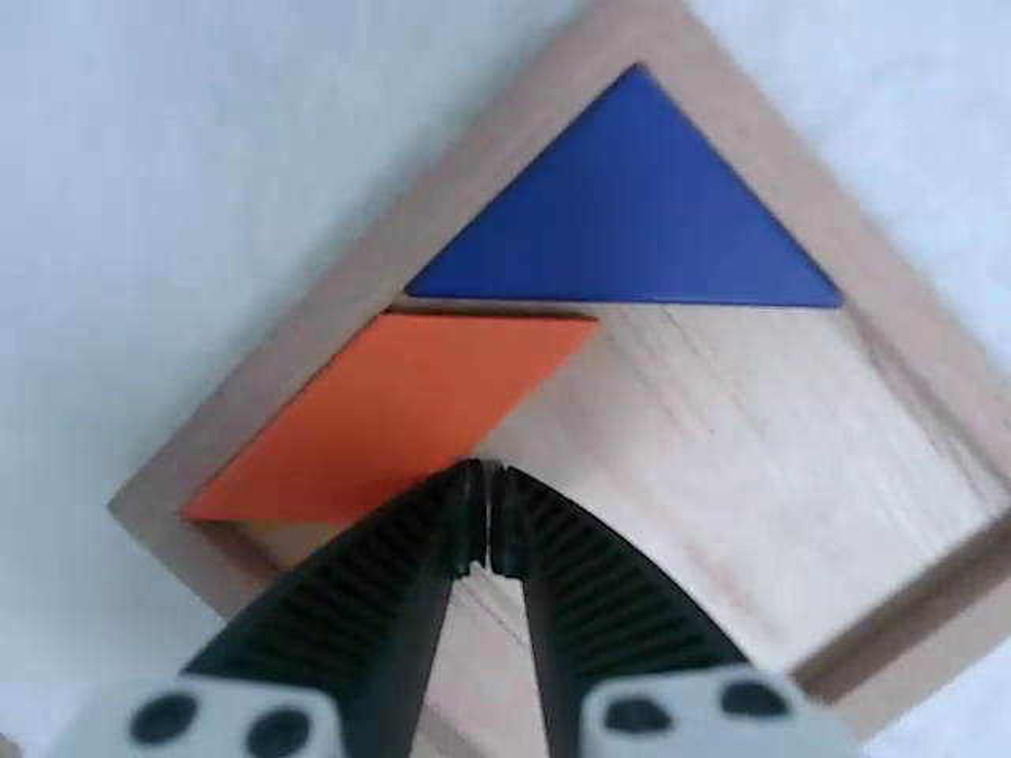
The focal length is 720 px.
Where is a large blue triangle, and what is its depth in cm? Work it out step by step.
Pixel: (631, 207)
Endpoints: (624, 300), (629, 70)
Span in pixels = √((629 - 624)² + (300 - 70)²) = 230 px
True span ≈ 3.7 cm
Depth = focal length · true span / span in pixels = 720 · 3.7 / 230 = 11.6 cm
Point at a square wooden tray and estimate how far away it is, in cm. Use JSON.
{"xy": [886, 338], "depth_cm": 12.5}
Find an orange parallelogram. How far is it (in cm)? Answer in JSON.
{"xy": [395, 411], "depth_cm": 12.9}
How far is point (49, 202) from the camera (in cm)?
12.4
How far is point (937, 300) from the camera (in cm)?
12.2
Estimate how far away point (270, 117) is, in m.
0.119
